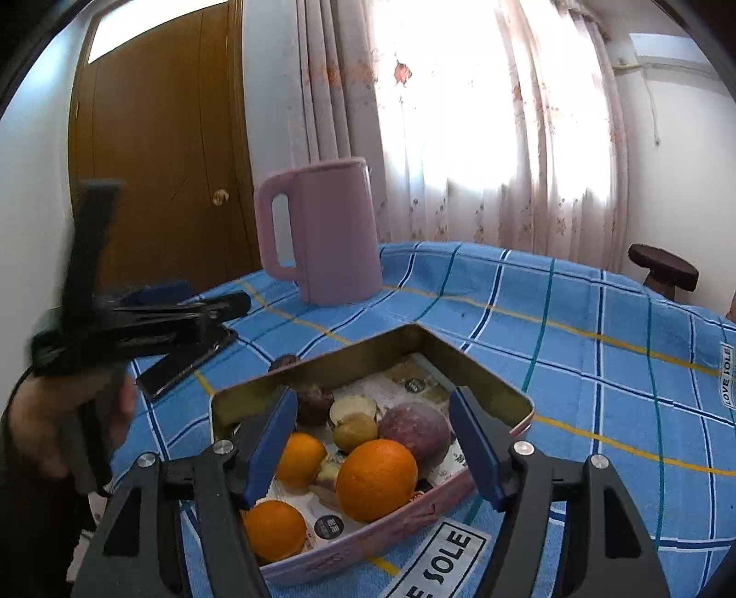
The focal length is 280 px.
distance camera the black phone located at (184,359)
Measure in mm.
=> 309 millimetres
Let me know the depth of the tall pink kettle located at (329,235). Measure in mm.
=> 384 millimetres
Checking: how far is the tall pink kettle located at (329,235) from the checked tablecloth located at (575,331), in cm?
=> 35.2 centimetres
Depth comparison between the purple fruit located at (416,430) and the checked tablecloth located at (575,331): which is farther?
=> the checked tablecloth
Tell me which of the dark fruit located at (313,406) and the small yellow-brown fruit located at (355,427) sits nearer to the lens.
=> the small yellow-brown fruit
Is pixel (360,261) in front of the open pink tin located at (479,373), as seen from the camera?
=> no
